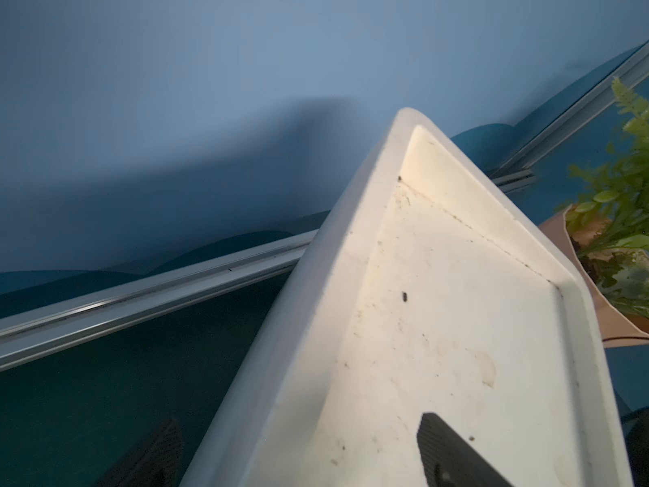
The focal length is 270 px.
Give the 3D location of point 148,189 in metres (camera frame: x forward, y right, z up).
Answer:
(0.217, -0.147, 0.042)

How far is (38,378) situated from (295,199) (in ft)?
1.047

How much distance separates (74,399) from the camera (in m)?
0.240

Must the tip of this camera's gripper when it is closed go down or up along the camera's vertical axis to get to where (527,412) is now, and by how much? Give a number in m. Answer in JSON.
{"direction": "down", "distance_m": 0.034}

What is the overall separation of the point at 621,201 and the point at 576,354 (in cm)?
33.9

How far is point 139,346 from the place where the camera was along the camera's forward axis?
0.922ft

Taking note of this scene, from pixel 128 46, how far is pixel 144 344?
0.268m

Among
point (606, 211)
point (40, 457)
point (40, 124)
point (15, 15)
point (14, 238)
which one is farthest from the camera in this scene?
point (606, 211)

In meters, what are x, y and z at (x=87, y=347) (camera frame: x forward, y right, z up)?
(0.262, -0.252, -0.103)

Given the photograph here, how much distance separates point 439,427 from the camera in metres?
0.080

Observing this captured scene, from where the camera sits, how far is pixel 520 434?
150mm

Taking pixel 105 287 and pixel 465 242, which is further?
pixel 105 287

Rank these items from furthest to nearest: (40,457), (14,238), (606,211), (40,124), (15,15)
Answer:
(606,211) → (40,457) → (14,238) → (40,124) → (15,15)

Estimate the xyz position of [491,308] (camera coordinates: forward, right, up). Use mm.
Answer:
(183, 106, -39)

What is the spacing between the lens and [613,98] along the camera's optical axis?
591 millimetres

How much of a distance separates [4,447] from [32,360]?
0.076 m

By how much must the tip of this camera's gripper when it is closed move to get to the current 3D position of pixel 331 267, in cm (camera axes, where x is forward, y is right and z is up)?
(2.0, 1.1, 4.6)

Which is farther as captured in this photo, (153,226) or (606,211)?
(606,211)

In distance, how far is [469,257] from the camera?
0.194 metres

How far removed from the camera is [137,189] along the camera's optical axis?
211 mm

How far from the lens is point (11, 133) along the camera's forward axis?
0.448 ft

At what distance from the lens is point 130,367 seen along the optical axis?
0.270m

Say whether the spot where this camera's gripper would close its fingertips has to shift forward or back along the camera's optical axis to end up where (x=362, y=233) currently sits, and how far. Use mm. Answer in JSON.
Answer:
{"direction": "forward", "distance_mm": 33}

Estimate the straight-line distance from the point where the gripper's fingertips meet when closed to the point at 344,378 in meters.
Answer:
0.034

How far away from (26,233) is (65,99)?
11.5cm

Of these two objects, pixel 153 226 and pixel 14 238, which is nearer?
pixel 14 238

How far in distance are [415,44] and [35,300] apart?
40.8cm
